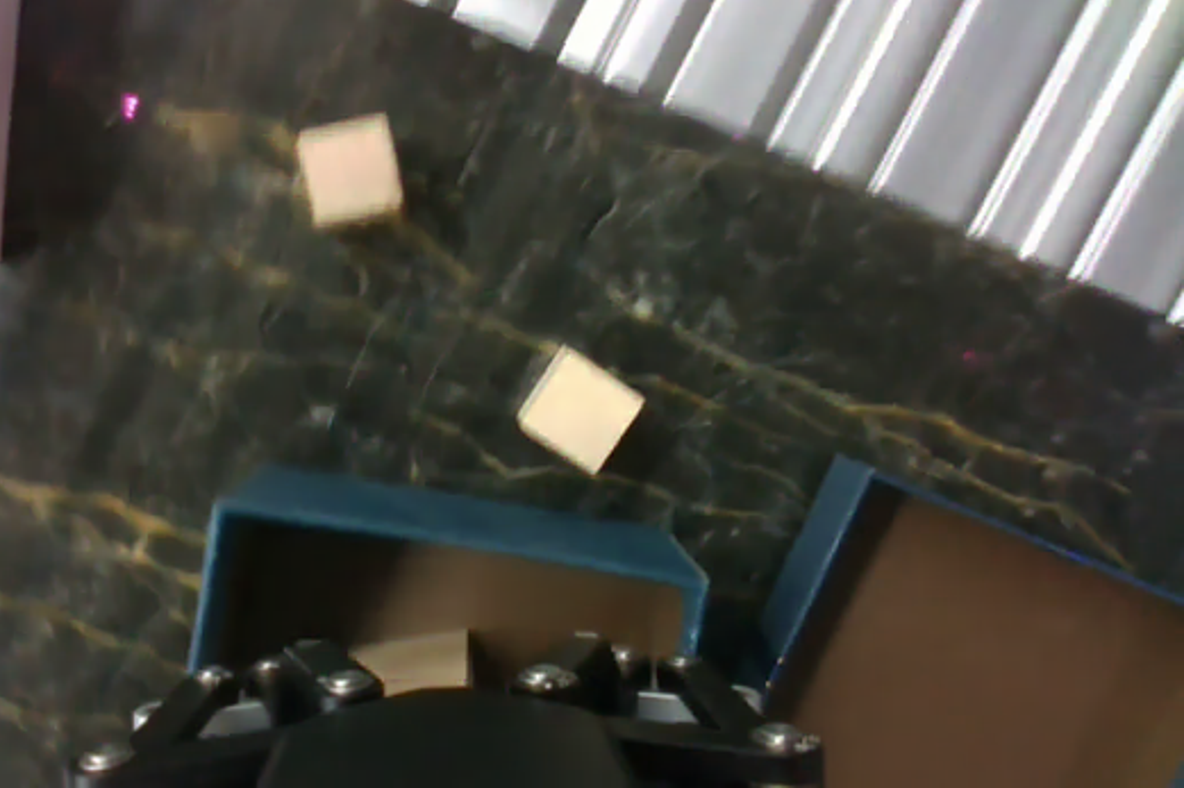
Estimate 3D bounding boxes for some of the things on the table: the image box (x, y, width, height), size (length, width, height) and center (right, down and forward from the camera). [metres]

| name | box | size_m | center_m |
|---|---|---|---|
| blue open box | [189, 468, 518, 211] | [0.159, 0.069, 0.064] | [-0.042, 0.070, 0.337] |

